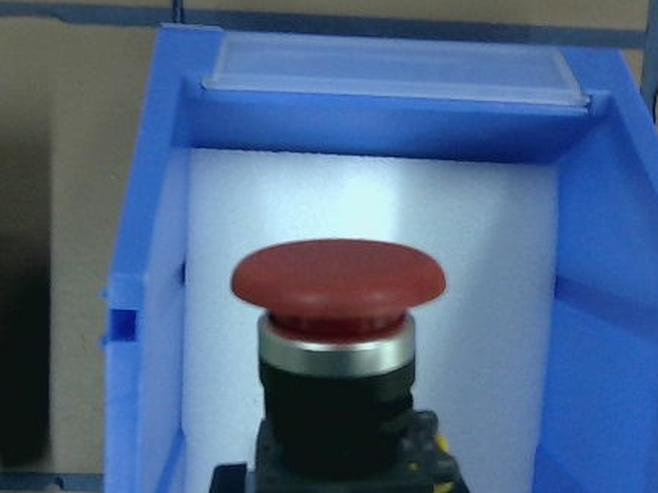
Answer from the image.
How far does the surface at (597, 374) lie from the point of view of this shot?
~30.3 cm.

So which is further, the surface at (80, 26) or the surface at (330, 405)?
The surface at (80, 26).

For this photo, is the surface at (133, 61) or the surface at (351, 394) closer to the camera?
The surface at (351, 394).

Is the surface at (338, 110) more in the foreground than the surface at (138, 16)? (Y/N)
Y.

What is the direct line distance between the surface at (597, 374) and the surface at (351, 394)?
~19.9 cm.

Estimate the true distance between the surface at (80, 26) and the surface at (330, 405).
~27.2 cm.

